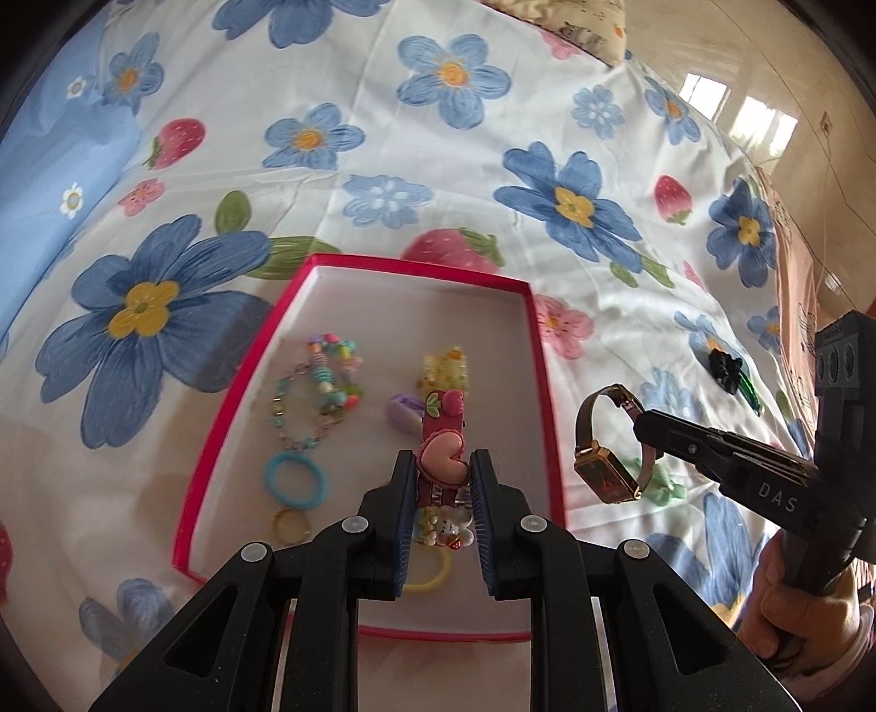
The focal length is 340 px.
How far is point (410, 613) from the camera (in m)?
0.149
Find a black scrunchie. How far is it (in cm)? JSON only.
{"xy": [724, 368], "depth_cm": 33.1}
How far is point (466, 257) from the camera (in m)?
0.350
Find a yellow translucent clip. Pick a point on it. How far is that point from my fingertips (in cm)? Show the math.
Where the fingertips would meet: pixel (442, 462), depth ≈ 13.1 cm
Yellow translucent clip: pixel (445, 365), depth ≈ 23.4 cm
Forward = object depth - fingertip depth = 23.4 - 13.1 = 10.3 cm
Right of the fingertips ≈ 0.2 cm
Down from the fingertips ≈ -4.2 cm
Straight-line distance = √(forward² + right² + down²) = √(10.3² + 0.2² + (-4.2)²) = 11.1 cm
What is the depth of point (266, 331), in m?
0.228
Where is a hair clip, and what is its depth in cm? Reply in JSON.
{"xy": [440, 452], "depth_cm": 11.8}
